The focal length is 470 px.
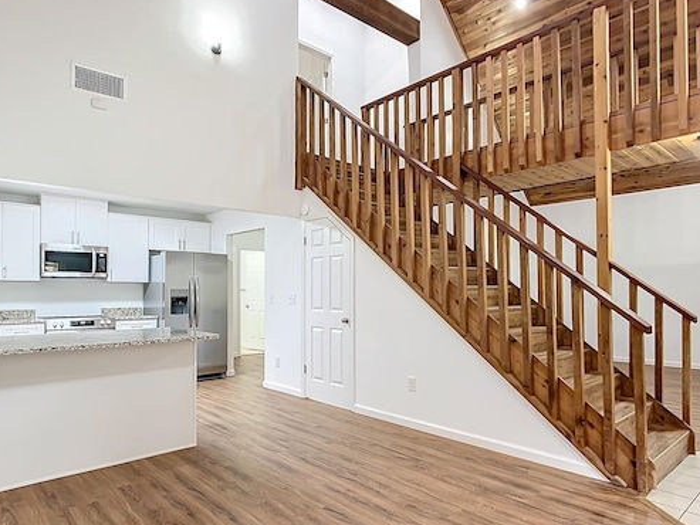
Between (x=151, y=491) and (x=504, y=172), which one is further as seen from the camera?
(x=504, y=172)

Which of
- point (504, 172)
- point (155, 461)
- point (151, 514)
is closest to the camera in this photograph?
point (151, 514)

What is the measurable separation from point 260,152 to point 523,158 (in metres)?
2.60

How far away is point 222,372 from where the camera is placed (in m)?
6.44

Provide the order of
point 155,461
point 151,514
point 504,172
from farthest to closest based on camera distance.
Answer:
point 504,172 → point 155,461 → point 151,514

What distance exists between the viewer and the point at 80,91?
12.5 feet

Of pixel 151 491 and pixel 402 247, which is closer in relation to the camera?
pixel 151 491

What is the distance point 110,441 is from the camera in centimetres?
329

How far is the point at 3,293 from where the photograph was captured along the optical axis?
212 inches

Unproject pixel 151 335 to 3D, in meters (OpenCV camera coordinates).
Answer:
(-1.57, 0.58, 3.65)

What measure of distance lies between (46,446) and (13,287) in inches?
129

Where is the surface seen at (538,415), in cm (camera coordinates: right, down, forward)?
(131, 107, 329)

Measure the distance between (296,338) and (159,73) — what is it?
306 centimetres

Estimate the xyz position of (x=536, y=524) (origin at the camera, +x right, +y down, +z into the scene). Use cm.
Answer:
(97, 137, 245)

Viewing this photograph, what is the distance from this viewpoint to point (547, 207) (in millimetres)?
8306

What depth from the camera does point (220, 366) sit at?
21.0ft

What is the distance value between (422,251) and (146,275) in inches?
164

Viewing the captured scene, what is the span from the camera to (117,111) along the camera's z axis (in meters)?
4.01

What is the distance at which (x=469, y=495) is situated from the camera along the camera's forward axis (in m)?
2.78

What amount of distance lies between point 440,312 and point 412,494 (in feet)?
4.97

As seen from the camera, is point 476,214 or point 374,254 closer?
point 476,214

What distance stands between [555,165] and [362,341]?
7.62 feet

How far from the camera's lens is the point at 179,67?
4418 mm
